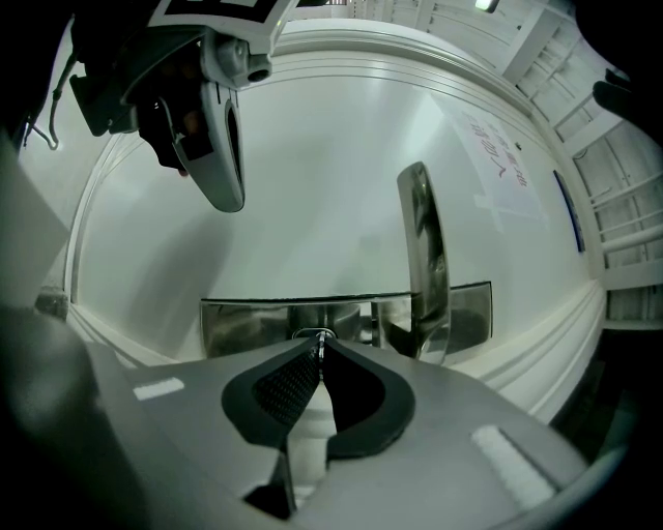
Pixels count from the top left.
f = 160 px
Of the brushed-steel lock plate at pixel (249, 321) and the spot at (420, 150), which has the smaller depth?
brushed-steel lock plate at pixel (249, 321)
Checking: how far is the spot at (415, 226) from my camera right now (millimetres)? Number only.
87
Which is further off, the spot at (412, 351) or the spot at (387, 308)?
spot at (387, 308)
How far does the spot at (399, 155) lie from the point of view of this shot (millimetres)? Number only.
167
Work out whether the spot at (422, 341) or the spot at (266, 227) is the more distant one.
spot at (266, 227)
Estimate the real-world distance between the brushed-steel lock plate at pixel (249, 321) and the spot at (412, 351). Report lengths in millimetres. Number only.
134
